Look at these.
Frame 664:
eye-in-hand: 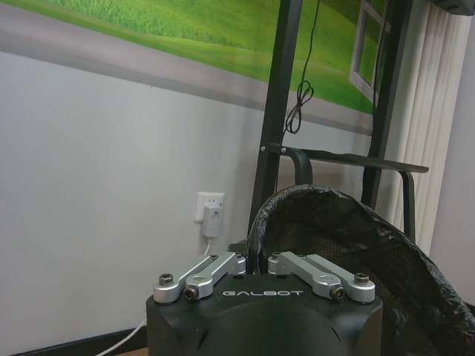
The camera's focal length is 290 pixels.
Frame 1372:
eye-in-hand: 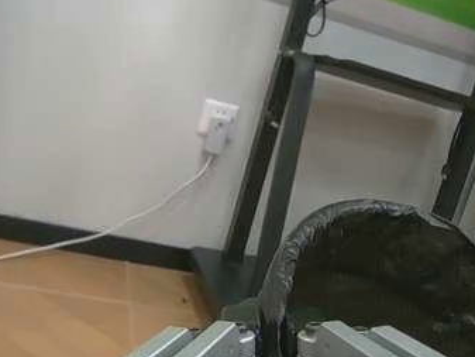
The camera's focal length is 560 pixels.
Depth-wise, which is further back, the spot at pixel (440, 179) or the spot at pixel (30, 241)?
My answer is the spot at pixel (440, 179).
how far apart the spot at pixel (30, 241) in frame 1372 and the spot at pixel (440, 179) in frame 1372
Estimated: 107.1 cm.
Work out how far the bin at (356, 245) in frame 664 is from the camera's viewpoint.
That's 31.0 cm.
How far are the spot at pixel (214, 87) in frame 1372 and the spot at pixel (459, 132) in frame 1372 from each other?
I'd say 61.9 cm.
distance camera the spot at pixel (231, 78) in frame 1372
The depth is 132.5 cm.
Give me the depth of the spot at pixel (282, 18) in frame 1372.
Roughly 131.7 cm.
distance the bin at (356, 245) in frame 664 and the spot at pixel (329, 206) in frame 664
About 5.4 cm apart.
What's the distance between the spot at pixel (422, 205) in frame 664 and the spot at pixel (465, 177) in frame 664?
The distance is about 23.3 cm.
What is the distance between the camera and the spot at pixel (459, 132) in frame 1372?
Around 137.7 cm.
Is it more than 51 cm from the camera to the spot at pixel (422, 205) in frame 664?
Yes.
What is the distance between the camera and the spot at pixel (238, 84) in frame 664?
Somewhere near 82.5 cm.
